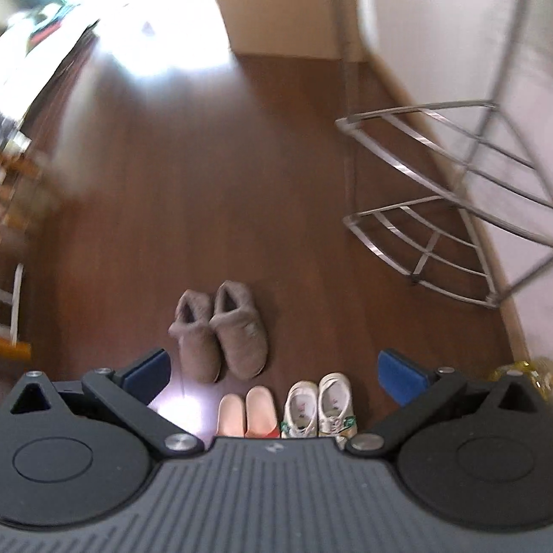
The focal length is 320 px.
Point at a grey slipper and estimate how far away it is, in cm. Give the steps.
Position in the image: (236, 323)
Edge pixels: (221, 285), (255, 375)
Size in pixels = √((255 − 221)² + (375 − 285)²) = 96 px
Actual size ≈ 27.2 cm
Depth = focal length × actual size / size in pixels = 320 × 27.2 / 96 = 90.7 cm
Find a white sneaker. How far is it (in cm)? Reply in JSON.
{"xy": [300, 419], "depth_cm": 73.3}
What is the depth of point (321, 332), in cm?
86.7
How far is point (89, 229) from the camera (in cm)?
123.0
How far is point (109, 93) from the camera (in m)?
1.653
